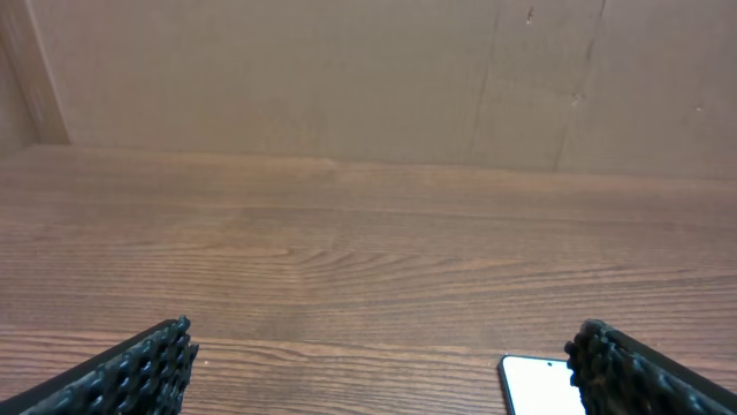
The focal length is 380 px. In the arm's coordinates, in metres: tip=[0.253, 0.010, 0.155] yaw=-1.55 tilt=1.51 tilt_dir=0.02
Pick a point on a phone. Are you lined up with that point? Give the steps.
Phone: pixel (541, 393)
Where the gripper would land, going straight down: below the image
Error right in the image ≈ 0.136 m
Error up in the image ≈ 0.101 m
Image right, in the arm's axes = (cos(yaw), sin(yaw)) = (cos(-1.55), sin(-1.55)) = (0.021, -1.000)
Image up, in the arm's axes = (-sin(yaw), cos(yaw)) = (1.000, 0.021)
Move = error right × image right + error up × image up = 0.136 × (0.021, -1.000) + 0.101 × (1.000, 0.021) = (0.104, -0.134) m
Goal = tip + move = (0.253, 0.010) + (0.104, -0.134) = (0.357, -0.124) m
Distance to move = √(0.104² + (-0.134)²) = 0.170 m
Lined up (within 0.02 m)? 0.170 ≥ 0.02, so no
